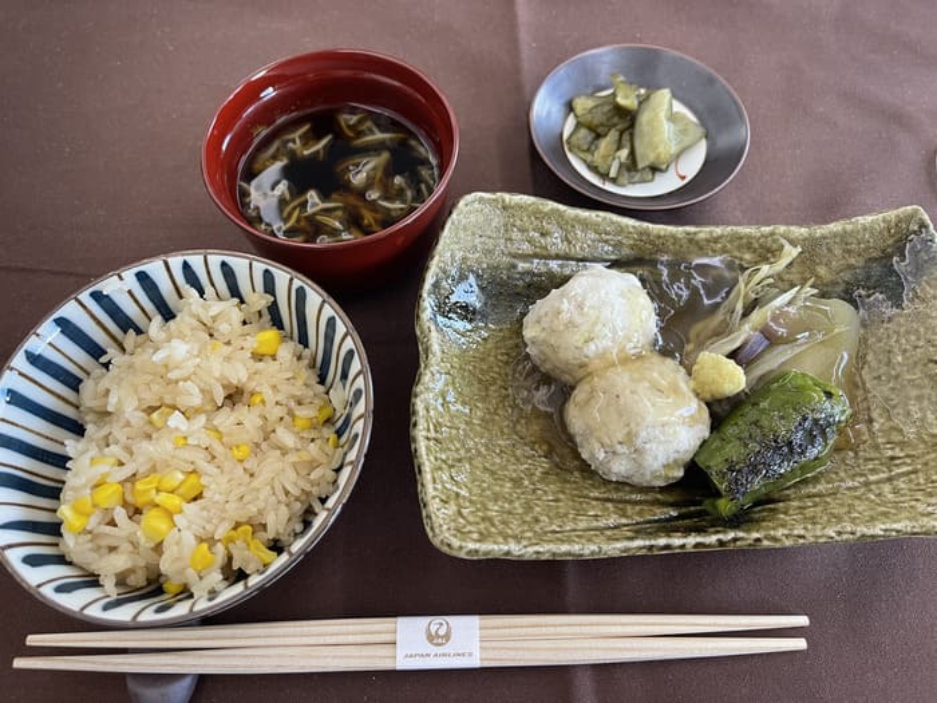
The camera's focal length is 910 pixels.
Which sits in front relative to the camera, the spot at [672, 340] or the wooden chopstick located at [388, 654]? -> wooden chopstick located at [388, 654]
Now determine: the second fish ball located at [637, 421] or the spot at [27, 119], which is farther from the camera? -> spot at [27, 119]
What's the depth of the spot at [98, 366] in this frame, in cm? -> 28.3
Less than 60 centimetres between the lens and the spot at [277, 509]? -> Yes.
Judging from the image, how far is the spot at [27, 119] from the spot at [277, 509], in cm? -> 22.7
